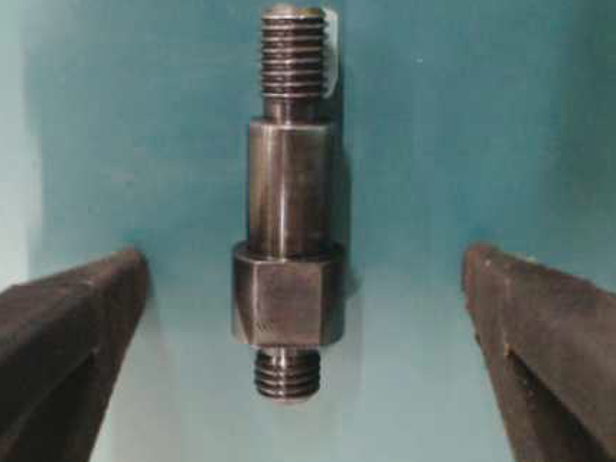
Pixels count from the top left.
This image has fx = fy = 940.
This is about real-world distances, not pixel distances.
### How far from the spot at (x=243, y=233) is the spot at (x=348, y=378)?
About 3.5 cm apart.

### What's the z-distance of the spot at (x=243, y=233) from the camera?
It's about 16.3 cm away.

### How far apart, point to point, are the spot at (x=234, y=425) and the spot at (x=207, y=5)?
That's roughly 7.7 cm.

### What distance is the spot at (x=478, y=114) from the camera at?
16.0 cm, roughly.

